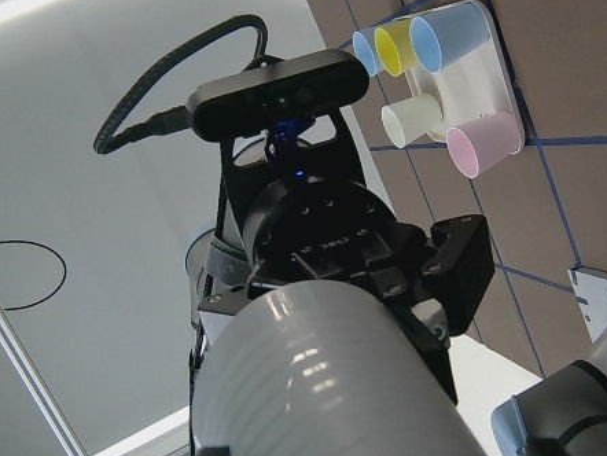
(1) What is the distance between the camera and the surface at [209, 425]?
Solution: 16.5 cm
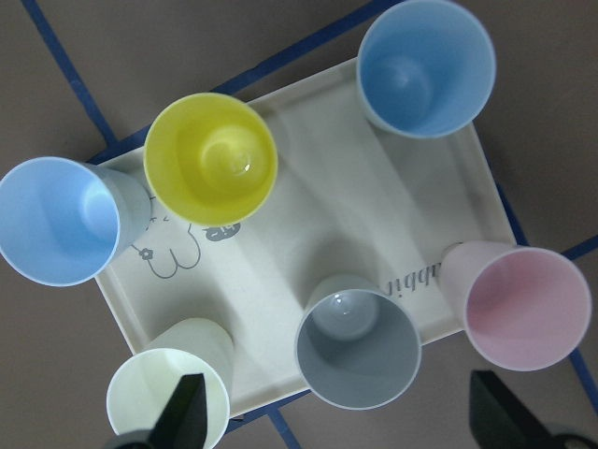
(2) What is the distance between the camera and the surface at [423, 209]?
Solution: 33.1 cm
